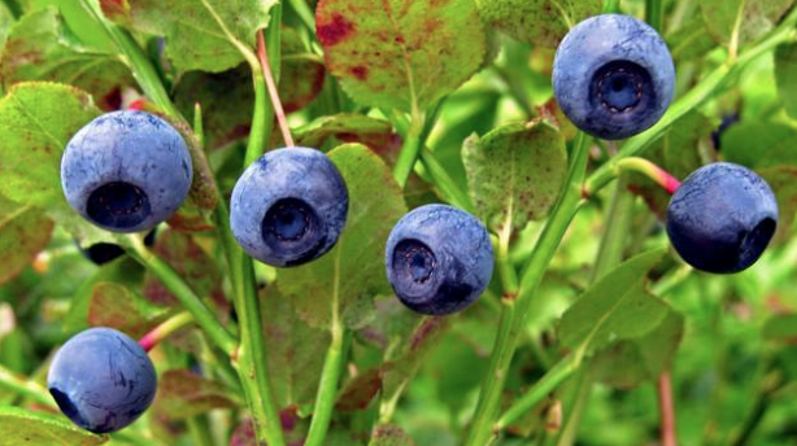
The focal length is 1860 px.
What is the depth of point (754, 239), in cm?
11.5
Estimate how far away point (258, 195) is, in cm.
10.9
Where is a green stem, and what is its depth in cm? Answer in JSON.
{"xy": [183, 294], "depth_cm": 12.0}
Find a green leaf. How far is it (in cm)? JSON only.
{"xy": [352, 248], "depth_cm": 12.1}
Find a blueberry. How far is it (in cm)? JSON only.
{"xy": [126, 171], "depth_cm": 11.0}
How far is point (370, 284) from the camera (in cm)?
12.2
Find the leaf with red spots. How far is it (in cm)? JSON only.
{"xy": [515, 173], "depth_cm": 12.0}
